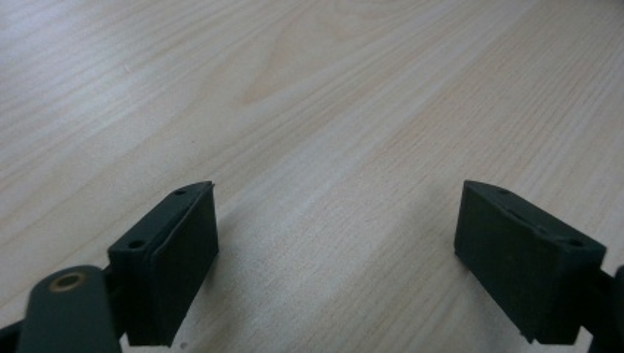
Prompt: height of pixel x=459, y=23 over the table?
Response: Approximately 0 in.

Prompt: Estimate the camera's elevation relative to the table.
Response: Approximately 4 in.

